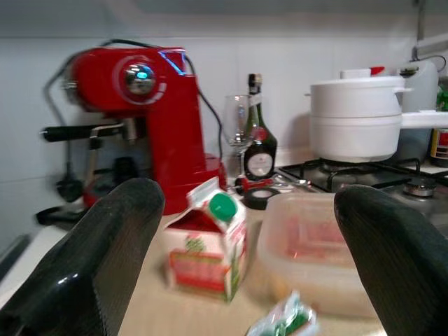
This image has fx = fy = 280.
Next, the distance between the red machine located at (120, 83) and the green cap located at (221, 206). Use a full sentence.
Taking depth into account, the red machine located at (120, 83) and the green cap located at (221, 206) are 27.2 centimetres apart.
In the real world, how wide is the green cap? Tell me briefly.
Edge to edge, the green cap spans 2.8 centimetres.
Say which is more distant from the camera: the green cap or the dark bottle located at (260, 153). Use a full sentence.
Of the green cap and the dark bottle located at (260, 153), the one sitting further away is the dark bottle.
